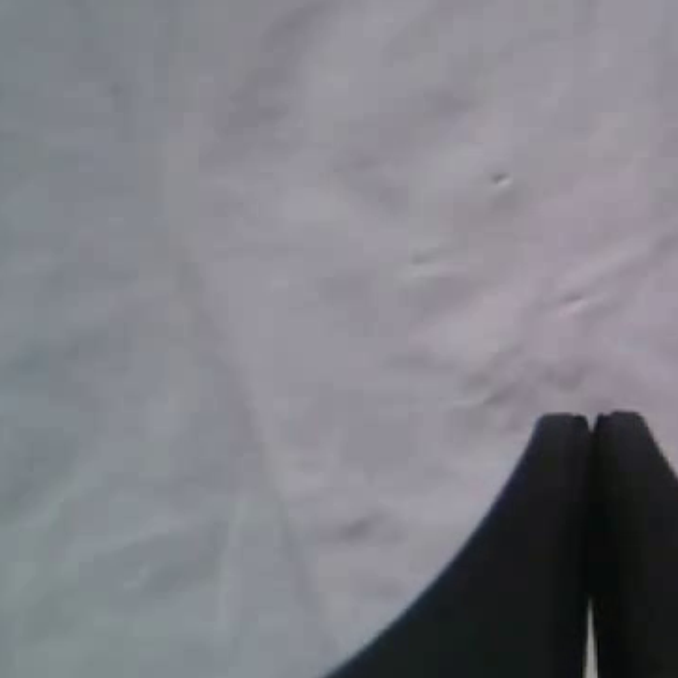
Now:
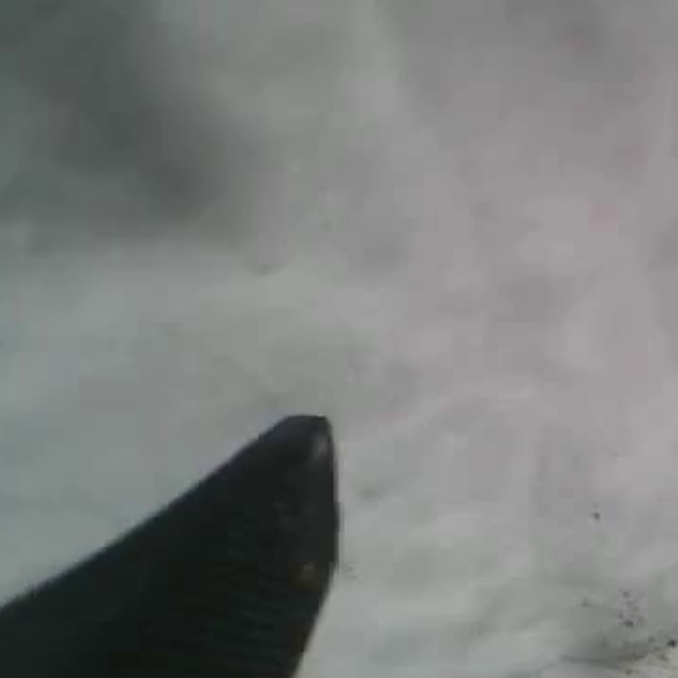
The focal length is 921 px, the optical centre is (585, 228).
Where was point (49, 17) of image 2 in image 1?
[570, 301]
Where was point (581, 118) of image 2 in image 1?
out of view
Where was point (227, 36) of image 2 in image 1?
[656, 332]
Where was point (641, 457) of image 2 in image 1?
out of view
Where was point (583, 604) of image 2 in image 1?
out of view
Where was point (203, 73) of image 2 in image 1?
[635, 349]
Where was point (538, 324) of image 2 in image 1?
out of view
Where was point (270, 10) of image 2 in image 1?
out of view
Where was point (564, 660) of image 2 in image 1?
out of view
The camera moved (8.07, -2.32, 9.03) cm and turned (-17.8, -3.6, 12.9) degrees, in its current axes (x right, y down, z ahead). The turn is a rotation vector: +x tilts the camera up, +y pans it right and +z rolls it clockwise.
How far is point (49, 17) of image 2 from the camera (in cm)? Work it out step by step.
Same point in image 1: (570, 301)
Lens distortion: small
Without the rotation = (570, 301) rotated by (17.8, 3.6, -12.9) degrees = (612, 8)
Shift in x = 612 - 49 = 563 px
Pixels from centre = 612 - 585 = 27 px
Depth = (focal length · move right - pixels from centre · move ahead) / shift = (921 · 8.07 - 27 · 9.03) / 563 = (7432.47 - 243.81) / 563 = 7188.66 / 563 = 12.8 cm
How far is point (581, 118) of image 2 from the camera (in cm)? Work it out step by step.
Same point in image 1: out of view, so can't triangulate
Depth ≈ 14.7 cm
